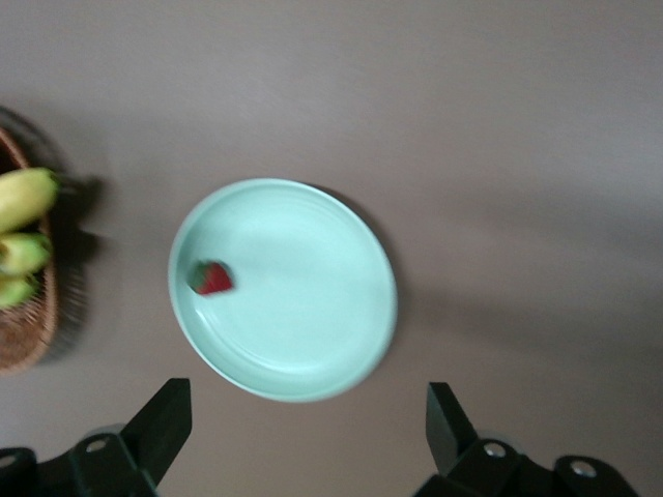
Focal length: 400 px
(1) Estimate the camera's range to the wicker basket.
Solution: About 16.7 inches.
(2) Any idea how wide the plate is?
Solution: About 8.0 inches.
(3) Width across the red strawberry, please.
Solution: About 1.3 inches.
